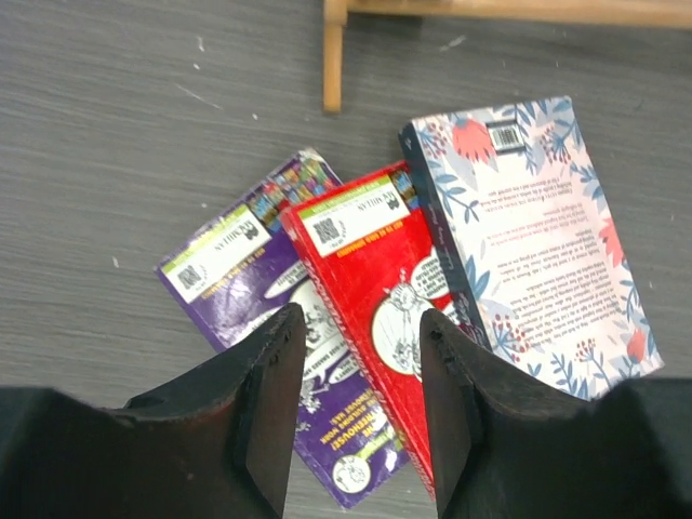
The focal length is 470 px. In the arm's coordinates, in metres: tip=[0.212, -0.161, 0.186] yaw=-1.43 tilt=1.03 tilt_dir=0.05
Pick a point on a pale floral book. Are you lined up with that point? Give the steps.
Pale floral book: at (547, 302)
Going straight down, the gripper lands at: (334, 324)
Gap right in the image ≈ 0.130 m
Gap up in the image ≈ 0.013 m
Image right, in the arm's axes = (cos(yaw), sin(yaw)) = (cos(-1.43), sin(-1.43)) = (0.140, -0.990)
Image up, in the arm's axes = (-sin(yaw), cos(yaw)) = (0.990, 0.140)
Move = gap right × image right + gap up × image up = 0.130 × (0.140, -0.990) + 0.013 × (0.990, 0.140) = (0.031, -0.127) m
Target = tip + move = (0.212, -0.161) + (0.031, -0.127) = (0.243, -0.288) m
Distance to move = √(0.031² + (-0.127)²) = 0.131 m
Lined up (within 0.02 m)? 0.131 ≥ 0.02, so no
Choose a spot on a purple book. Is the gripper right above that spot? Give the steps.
Purple book: at (231, 276)
Going straight down, the gripper lands at: (334, 324)
Gap right in the image ≈ -0.062 m
Gap up in the image ≈ 0.030 m
Image right, in the arm's axes = (cos(yaw), sin(yaw)) = (cos(-1.43), sin(-1.43)) = (0.140, -0.990)
Image up, in the arm's axes = (-sin(yaw), cos(yaw)) = (0.990, 0.140)
Move = gap right × image right + gap up × image up = -0.062 × (0.140, -0.990) + 0.030 × (0.990, 0.140) = (0.021, 0.066) m
Target = tip + move = (0.212, -0.161) + (0.021, 0.066) = (0.233, -0.095) m
Distance to move = √(0.021² + 0.066²) = 0.069 m
Lined up (within 0.02 m)? 0.069 ≥ 0.02, so no
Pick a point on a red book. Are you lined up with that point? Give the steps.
Red book: at (356, 229)
Going straight down, the gripper lands at: (334, 324)
Gap right in the image ≈ 0.013 m
Gap up in the image ≈ 0.054 m
Image right, in the arm's axes = (cos(yaw), sin(yaw)) = (cos(-1.43), sin(-1.43)) = (0.140, -0.990)
Image up, in the arm's axes = (-sin(yaw), cos(yaw)) = (0.990, 0.140)
Move = gap right × image right + gap up × image up = 0.013 × (0.140, -0.990) + 0.054 × (0.990, 0.140) = (0.055, -0.005) m
Target = tip + move = (0.212, -0.161) + (0.055, -0.005) = (0.267, -0.166) m
Distance to move = √(0.055² + (-0.005)²) = 0.055 m
Lined up (within 0.02 m)? 0.055 ≥ 0.02, so no
